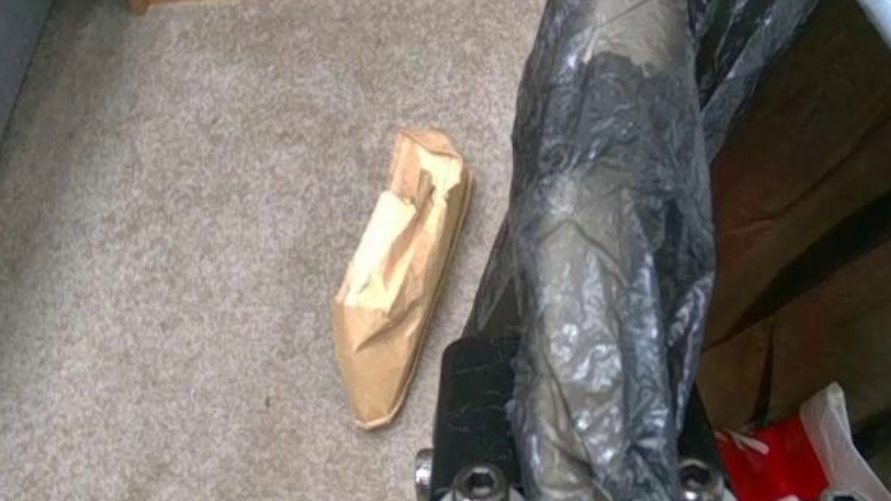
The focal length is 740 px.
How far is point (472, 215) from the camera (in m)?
0.654
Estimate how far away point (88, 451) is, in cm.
56.3
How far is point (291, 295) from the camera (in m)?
0.623
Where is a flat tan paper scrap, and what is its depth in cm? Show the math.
Position in the image: (403, 274)
Opposite edges: (348, 263), (440, 294)
Size in pixels = √((440 - 348)² + (294 - 263)²) = 97 px
Physical size ≈ 7.2 cm
Distance from the camera = focal length × physical size / size in pixels = 740 × 7.2 / 97 = 54.9 cm
